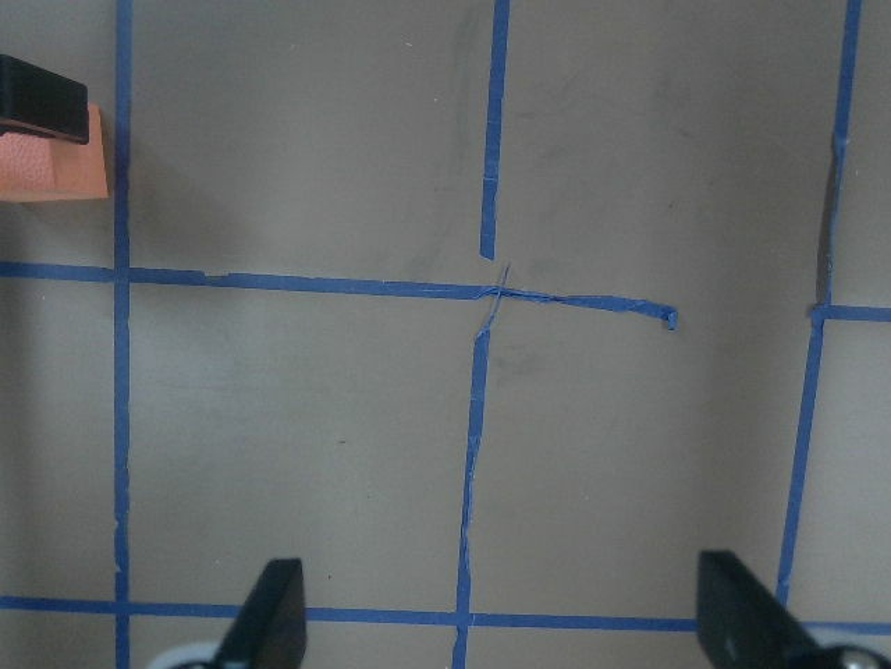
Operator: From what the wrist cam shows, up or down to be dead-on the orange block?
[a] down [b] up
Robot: [b] up
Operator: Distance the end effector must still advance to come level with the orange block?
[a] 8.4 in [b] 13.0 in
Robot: [a] 8.4 in
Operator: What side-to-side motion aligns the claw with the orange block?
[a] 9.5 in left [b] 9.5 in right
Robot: [a] 9.5 in left
